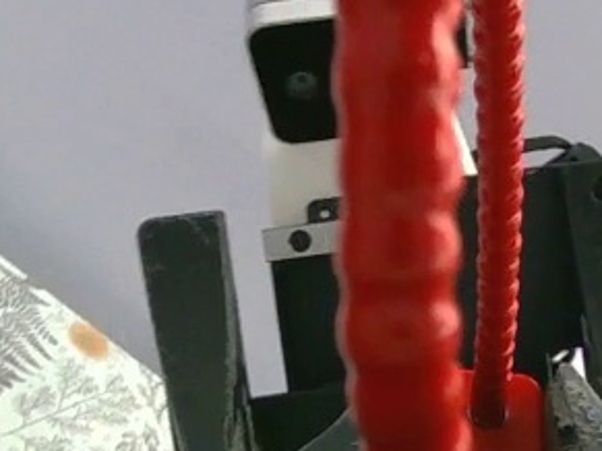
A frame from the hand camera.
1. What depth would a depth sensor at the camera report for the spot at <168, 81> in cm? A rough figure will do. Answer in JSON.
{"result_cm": 81}
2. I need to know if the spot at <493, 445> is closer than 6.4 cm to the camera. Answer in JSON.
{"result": false}
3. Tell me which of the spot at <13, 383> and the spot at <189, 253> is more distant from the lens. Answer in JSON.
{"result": "spot at <13, 383>"}
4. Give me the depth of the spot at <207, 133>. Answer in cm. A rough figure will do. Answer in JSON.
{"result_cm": 82}
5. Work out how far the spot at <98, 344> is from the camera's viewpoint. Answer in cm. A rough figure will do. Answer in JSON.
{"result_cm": 84}
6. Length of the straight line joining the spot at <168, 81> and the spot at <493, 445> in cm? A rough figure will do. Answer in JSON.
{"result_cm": 71}
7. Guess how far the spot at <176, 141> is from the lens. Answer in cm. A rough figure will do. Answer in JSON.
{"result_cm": 82}
